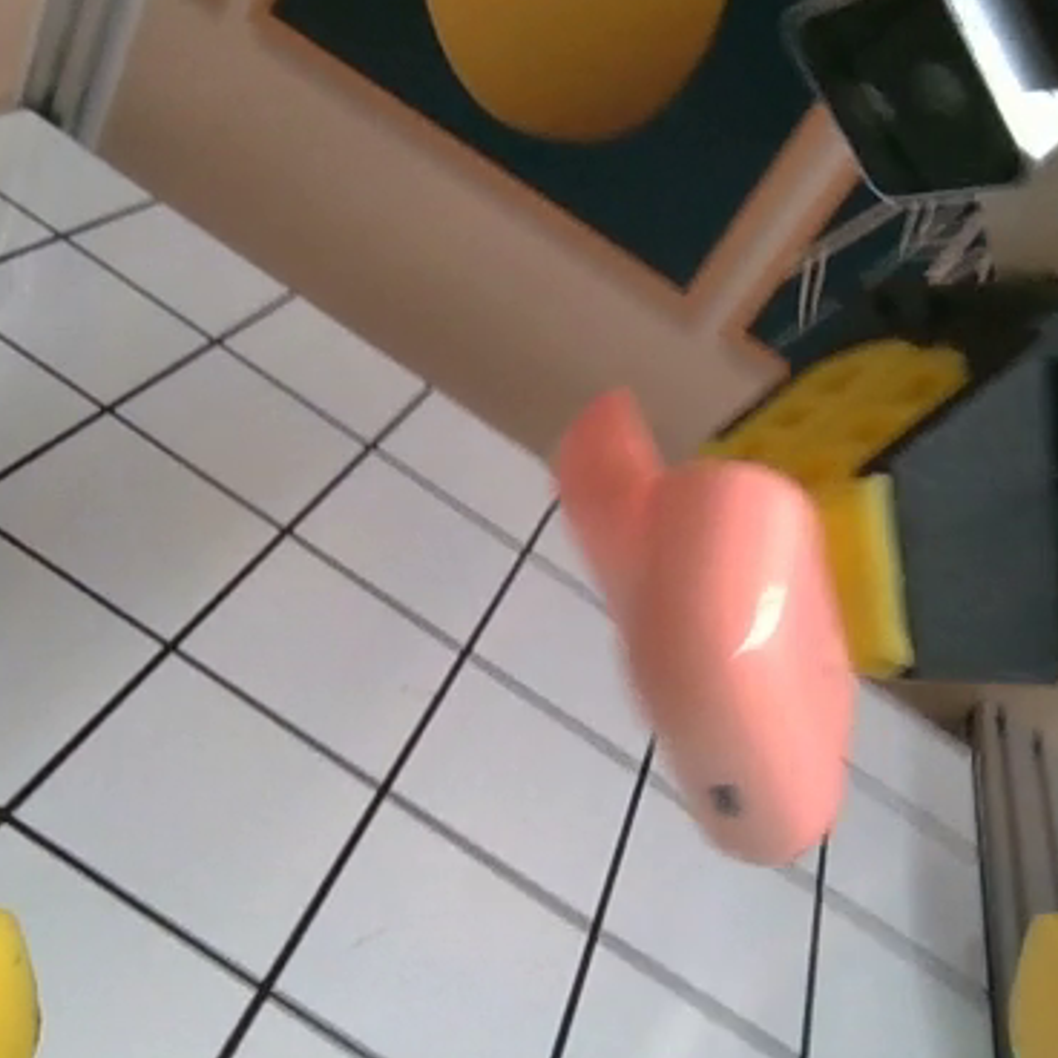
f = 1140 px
Measured across, the salmon-pink charging case near x=702, y=553 comes to 28 millimeters.
The camera sees the salmon-pink charging case near x=702, y=553 at a depth of 134 millimeters.
The span of the salmon-pink charging case near x=702, y=553 along its longest direction is 52 millimeters.
